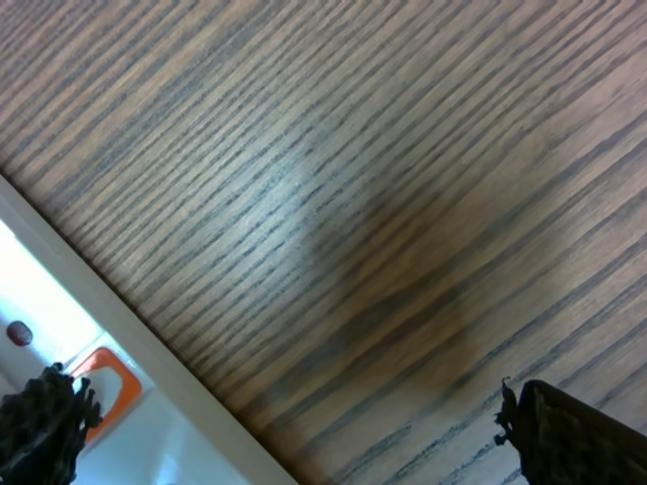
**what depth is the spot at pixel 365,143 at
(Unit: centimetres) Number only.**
12.0

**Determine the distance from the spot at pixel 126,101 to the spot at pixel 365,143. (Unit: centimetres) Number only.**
7.1

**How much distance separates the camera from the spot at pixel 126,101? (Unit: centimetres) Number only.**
12.5

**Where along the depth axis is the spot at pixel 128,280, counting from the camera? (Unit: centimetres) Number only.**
12.6

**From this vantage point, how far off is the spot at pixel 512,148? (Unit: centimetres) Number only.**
11.7

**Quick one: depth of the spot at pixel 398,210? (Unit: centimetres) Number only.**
12.0

